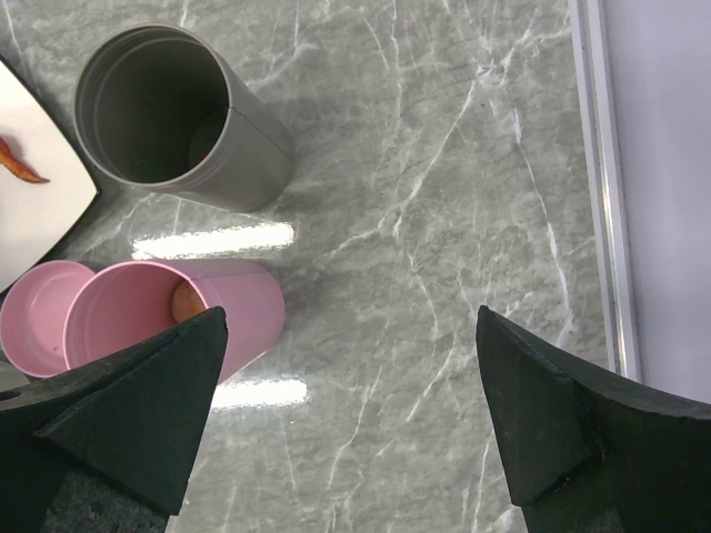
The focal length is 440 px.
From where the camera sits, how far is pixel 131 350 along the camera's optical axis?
0.340 feet

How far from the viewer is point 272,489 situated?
430 millimetres

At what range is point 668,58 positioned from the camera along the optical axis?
36.9 centimetres

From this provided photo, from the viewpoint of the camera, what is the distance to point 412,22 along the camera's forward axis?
0.41 metres

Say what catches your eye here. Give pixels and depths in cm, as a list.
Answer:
- pink cup [144,322]: 36.3 cm
- marble table [444,222]: 41.0 cm
- grey cup [156,106]: 34.1 cm

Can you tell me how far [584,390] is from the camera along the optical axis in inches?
3.10

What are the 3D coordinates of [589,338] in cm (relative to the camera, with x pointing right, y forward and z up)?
(20.8, 40.1, -6.8)

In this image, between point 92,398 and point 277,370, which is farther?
point 277,370

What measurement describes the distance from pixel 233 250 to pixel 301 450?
0.21 m

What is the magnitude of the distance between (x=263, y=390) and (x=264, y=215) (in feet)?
0.56

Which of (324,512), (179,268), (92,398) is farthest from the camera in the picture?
(324,512)

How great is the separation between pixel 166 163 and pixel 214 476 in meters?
0.31

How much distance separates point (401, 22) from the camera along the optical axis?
0.41 m

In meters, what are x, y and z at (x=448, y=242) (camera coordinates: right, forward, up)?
(0.079, 0.410, 0.020)

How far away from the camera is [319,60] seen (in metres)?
0.42

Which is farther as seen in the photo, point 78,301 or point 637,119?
point 637,119

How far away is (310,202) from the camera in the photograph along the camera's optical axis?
0.42m

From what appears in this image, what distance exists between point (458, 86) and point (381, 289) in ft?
0.67
